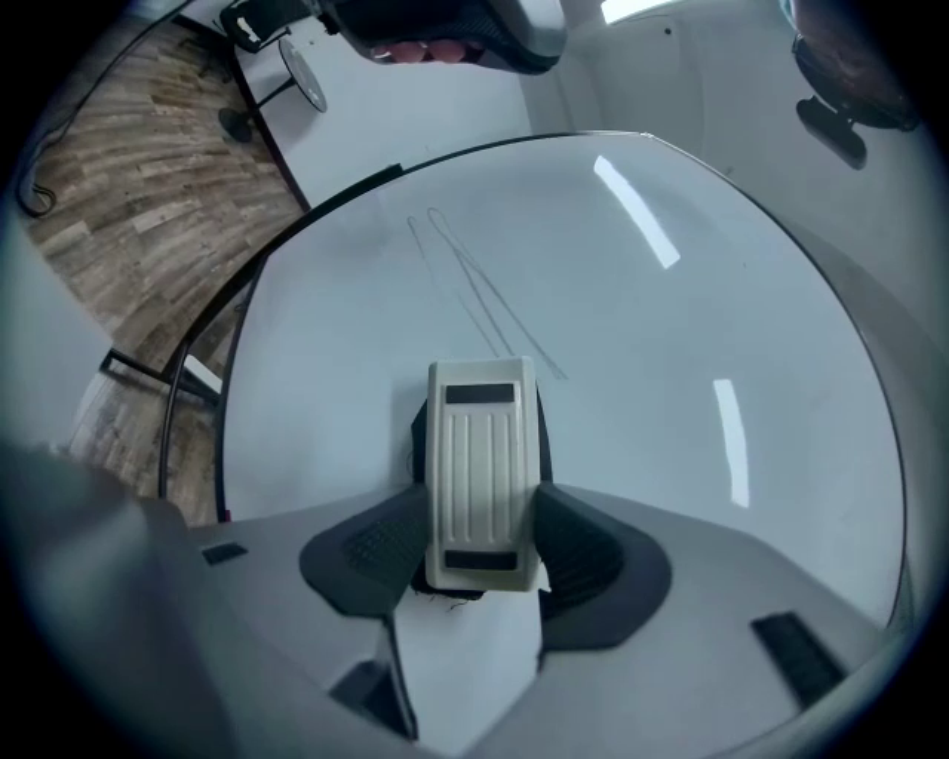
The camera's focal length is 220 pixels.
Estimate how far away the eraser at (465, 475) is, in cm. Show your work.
Real span ≈ 5.1 cm
Edge pixels: (424, 475), (540, 475)
Span in the image = 540 - 424 = 116 px
Distance from the camera = focal length × real span / span in the image = 220 × 5.1 / 116 = 9.7 cm
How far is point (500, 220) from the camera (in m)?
0.198
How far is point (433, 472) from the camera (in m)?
0.095
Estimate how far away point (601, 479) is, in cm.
10.7
